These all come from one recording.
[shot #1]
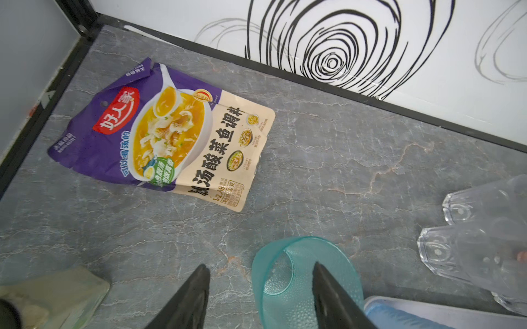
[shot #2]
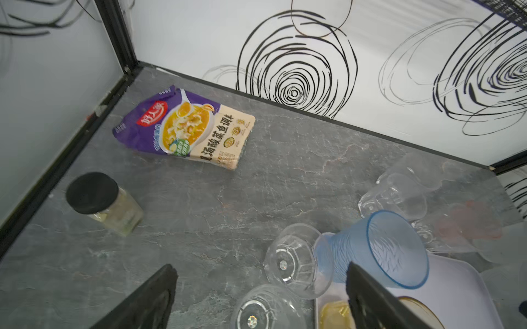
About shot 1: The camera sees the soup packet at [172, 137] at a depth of 238 millimetres.
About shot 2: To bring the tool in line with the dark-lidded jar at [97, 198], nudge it left.
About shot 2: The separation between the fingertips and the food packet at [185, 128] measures 335 millimetres.
